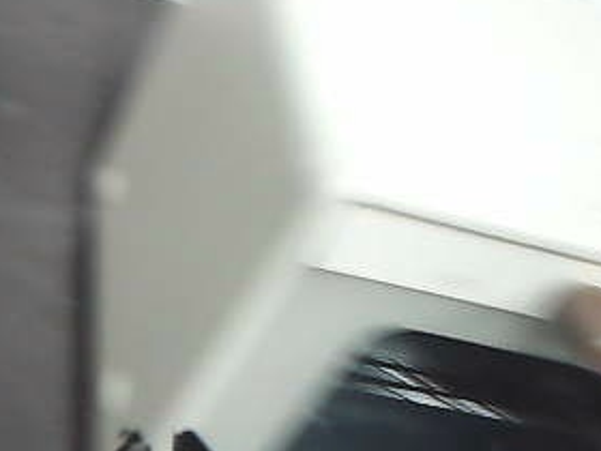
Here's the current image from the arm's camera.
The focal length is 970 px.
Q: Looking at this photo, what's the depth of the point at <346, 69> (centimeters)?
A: Depth: 28.7 cm.
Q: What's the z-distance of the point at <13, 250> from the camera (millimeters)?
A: Close to 463 mm.
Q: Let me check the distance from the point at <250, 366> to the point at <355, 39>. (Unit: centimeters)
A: Roughly 10.5 cm.
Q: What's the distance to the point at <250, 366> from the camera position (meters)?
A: I'd estimate 0.287 m.
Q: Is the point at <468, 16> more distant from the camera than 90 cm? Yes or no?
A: No
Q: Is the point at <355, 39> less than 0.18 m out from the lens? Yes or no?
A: No
